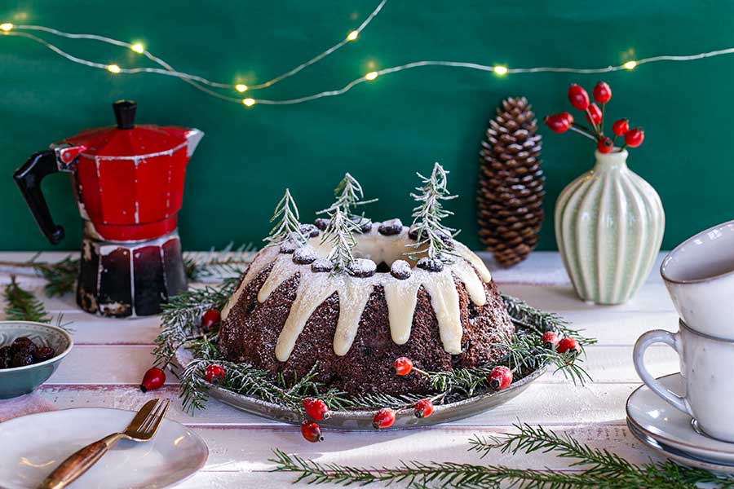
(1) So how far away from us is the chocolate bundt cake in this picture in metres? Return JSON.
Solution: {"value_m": 1.05}
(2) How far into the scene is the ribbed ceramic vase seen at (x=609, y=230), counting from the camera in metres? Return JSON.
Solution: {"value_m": 1.27}
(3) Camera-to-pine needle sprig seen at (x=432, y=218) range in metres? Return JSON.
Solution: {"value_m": 1.11}
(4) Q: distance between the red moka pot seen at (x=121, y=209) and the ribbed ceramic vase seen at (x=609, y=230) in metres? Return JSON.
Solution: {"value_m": 0.43}
